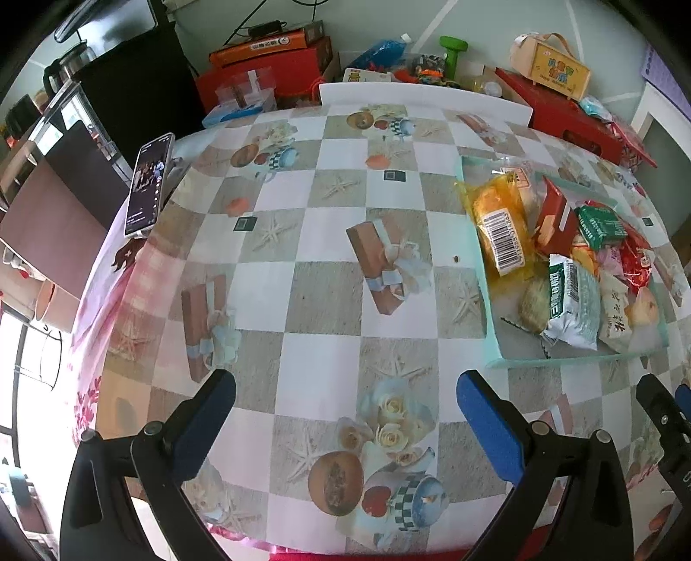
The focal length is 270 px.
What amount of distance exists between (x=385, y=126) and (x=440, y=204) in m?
0.167

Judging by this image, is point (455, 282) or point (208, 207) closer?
point (455, 282)

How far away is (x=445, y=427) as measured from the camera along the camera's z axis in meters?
0.168

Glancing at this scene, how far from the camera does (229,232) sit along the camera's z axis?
0.262 metres

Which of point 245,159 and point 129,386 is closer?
point 129,386

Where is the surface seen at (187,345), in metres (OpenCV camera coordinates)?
(-0.145, 0.044, 0.211)

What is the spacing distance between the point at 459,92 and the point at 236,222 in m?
0.428

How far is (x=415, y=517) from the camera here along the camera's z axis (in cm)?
14.0

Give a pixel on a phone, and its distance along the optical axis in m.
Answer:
[147, 186], 0.279 m

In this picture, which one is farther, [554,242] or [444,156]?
[444,156]

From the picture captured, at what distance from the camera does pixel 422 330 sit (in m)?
0.203

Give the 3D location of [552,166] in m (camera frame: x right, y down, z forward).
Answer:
(0.323, -0.203, 0.281)

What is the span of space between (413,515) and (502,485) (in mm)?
74

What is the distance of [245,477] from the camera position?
163 millimetres

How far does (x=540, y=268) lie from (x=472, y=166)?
0.151 metres

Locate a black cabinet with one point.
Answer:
(130,86)

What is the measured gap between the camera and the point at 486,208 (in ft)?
0.604

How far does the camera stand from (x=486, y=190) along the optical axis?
0.185 meters

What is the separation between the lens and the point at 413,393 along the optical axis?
0.183 m
